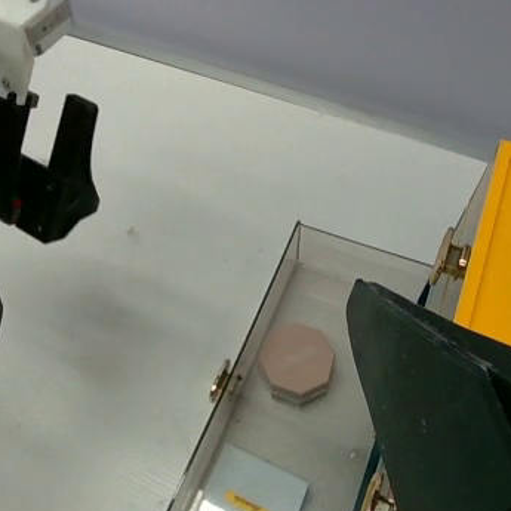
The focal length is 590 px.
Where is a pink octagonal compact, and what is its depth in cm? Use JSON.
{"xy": [296, 362], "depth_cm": 51.4}
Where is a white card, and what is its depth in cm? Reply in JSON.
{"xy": [249, 510], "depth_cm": 47.4}
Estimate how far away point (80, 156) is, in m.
0.400
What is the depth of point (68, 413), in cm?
53.5
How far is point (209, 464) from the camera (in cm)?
49.9
